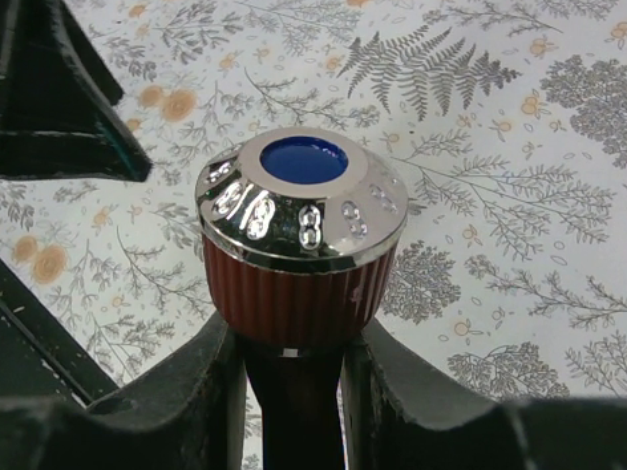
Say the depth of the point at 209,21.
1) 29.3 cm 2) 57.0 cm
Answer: 2
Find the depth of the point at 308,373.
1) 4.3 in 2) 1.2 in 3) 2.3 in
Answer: 1
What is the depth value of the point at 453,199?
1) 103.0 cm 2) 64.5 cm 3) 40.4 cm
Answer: 3
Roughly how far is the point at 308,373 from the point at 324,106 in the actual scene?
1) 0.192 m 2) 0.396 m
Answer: 2
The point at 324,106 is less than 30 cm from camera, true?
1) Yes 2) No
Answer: 2
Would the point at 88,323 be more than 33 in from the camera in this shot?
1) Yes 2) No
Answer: 2
